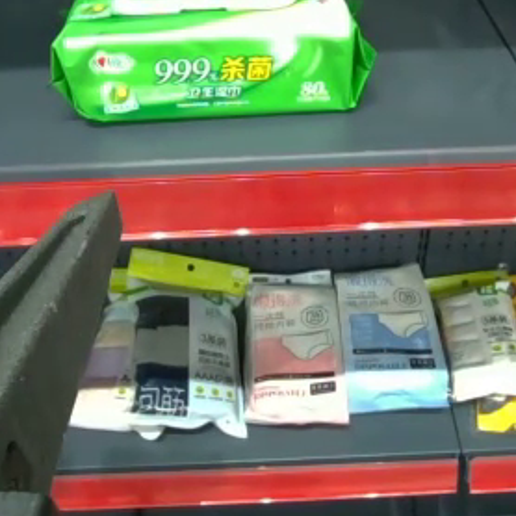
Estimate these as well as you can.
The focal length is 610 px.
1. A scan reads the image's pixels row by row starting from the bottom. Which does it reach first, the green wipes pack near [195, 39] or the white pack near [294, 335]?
The white pack.
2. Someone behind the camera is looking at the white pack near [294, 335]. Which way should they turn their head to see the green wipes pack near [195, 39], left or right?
Left.
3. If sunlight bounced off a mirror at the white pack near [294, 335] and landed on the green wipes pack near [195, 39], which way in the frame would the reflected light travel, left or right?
Left.
